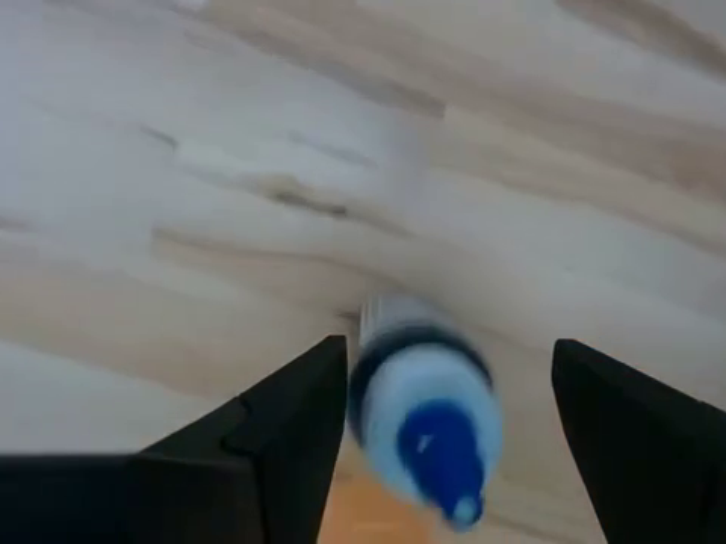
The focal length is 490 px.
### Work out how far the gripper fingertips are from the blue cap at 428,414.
Estimated at 0.9 in.

